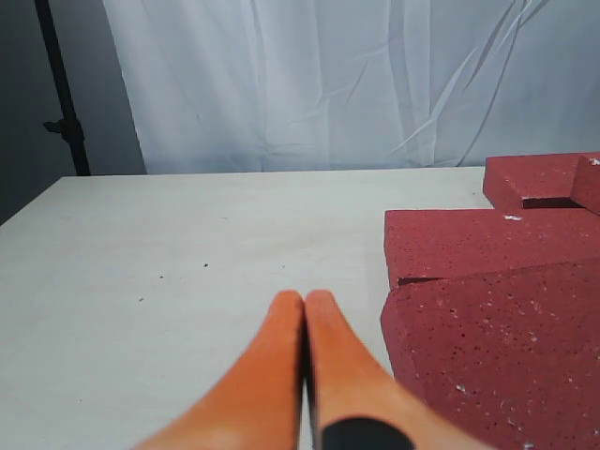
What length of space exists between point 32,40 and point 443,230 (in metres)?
0.67

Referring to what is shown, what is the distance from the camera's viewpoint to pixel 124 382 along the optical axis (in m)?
0.36

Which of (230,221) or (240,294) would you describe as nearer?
(240,294)

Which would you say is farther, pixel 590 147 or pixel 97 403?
pixel 590 147

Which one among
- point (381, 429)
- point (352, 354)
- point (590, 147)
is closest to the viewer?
point (381, 429)

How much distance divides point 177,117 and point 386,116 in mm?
331

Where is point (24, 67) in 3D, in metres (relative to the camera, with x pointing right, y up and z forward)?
(-0.431, 0.216, 0.736)

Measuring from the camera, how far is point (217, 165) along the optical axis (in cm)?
77.3

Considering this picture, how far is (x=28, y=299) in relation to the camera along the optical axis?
0.46 meters

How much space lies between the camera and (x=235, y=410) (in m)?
0.07

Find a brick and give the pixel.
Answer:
(506, 348)

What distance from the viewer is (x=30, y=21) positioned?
69.9 centimetres

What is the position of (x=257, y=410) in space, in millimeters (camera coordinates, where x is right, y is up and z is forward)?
(-6, -30, 67)

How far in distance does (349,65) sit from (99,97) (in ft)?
1.30

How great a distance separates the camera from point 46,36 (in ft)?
2.18

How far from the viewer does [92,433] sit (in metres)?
0.32

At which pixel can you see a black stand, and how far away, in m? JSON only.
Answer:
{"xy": [61, 94], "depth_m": 0.707}

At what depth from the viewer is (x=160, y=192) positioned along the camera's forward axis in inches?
26.17

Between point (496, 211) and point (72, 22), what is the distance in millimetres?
640
